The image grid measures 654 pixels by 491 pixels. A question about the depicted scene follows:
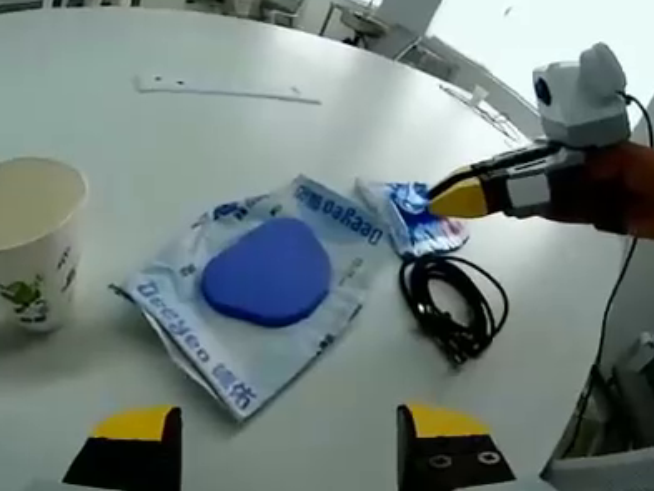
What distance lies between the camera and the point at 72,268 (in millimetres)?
143

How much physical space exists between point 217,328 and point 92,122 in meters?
0.266

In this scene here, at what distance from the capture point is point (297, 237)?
0.275 m

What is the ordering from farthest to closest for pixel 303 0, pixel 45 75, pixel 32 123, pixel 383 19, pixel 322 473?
pixel 383 19
pixel 303 0
pixel 45 75
pixel 32 123
pixel 322 473

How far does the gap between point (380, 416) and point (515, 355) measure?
18.6cm

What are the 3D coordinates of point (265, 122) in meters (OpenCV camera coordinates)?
(-0.075, -0.155, 0.417)

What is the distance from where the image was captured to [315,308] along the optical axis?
0.238m

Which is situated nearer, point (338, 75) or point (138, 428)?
point (138, 428)

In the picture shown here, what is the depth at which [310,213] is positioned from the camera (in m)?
0.303

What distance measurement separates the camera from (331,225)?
300 millimetres

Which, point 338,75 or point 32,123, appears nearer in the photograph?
point 32,123

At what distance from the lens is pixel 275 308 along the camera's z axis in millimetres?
220

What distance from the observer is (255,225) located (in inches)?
10.57

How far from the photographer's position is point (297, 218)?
0.292m

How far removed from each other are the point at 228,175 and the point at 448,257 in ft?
0.752

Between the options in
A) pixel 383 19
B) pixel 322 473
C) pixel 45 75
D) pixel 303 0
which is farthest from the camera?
pixel 383 19

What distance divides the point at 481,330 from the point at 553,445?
0.470 ft

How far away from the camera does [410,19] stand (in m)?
2.486

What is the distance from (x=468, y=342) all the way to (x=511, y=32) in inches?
105.98

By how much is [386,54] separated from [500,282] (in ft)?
4.647

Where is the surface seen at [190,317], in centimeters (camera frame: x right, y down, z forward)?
(-7.9, 4.2, 19.0)

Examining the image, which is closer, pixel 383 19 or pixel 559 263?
pixel 559 263

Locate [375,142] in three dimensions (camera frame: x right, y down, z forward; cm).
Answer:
(7.5, -15.5, 51.2)
